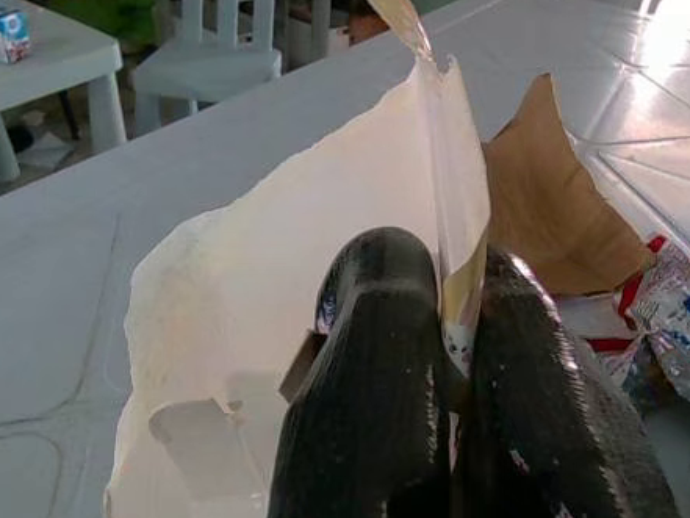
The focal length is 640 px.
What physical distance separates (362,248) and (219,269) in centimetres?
7.1

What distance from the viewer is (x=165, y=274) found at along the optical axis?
153 millimetres

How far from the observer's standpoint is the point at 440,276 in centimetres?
7.7

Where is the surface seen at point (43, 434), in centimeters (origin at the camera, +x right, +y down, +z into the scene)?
(-6.5, 3.8, 14.6)

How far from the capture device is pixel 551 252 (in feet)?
0.680

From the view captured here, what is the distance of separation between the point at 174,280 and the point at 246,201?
0.024 m

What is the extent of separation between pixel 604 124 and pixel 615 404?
0.338m

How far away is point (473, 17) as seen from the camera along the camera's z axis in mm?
517

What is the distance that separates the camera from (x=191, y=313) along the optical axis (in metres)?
0.141

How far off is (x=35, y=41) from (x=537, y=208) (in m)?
1.046

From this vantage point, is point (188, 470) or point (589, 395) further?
point (188, 470)

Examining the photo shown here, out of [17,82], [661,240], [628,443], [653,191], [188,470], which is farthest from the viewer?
[17,82]

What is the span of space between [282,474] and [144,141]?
232mm

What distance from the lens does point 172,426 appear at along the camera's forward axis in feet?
0.416

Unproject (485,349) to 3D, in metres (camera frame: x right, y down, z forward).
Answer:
(0.015, 0.010, 0.068)

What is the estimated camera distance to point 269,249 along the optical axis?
13.8 centimetres

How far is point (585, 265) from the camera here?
20.1 cm

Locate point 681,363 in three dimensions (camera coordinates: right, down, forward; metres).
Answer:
(0.091, 0.028, 0.167)

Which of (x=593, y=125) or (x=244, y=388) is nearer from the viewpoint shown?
(x=244, y=388)

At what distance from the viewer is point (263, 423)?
4.79 inches

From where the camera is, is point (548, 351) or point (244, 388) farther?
point (244, 388)

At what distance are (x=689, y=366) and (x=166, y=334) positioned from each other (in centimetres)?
13.3

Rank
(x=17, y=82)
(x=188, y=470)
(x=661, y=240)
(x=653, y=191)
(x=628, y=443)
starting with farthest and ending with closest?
(x=17, y=82), (x=653, y=191), (x=661, y=240), (x=188, y=470), (x=628, y=443)
